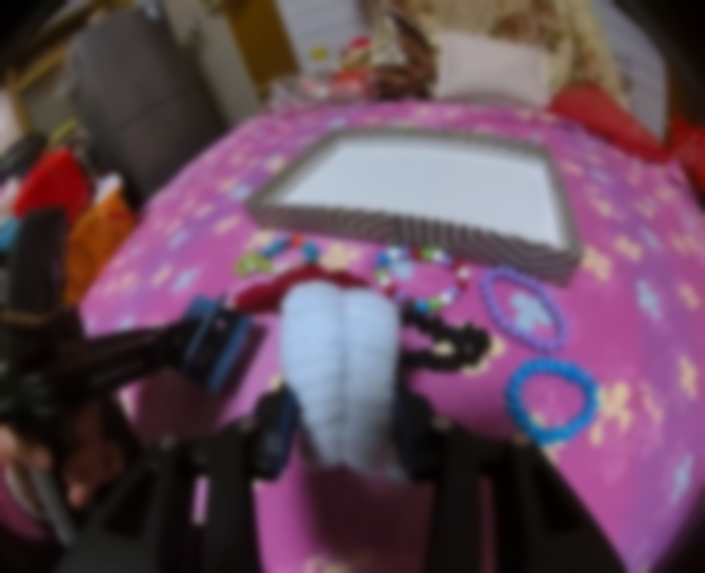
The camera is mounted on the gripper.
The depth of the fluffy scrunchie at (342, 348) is 97 mm.
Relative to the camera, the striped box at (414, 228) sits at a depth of 196 mm.
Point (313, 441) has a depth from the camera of 91 mm.
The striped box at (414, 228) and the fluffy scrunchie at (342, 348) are 136 mm apart.
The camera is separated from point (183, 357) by 162 mm.
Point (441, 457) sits 63 mm from the camera.
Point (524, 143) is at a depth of 247 mm.
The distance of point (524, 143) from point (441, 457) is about 380 mm.
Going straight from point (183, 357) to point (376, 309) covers 143 mm.
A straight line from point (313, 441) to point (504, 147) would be 391 mm long.
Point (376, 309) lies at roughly 97 mm from the camera.
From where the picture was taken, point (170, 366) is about 159 mm away.
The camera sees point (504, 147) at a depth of 270 mm.
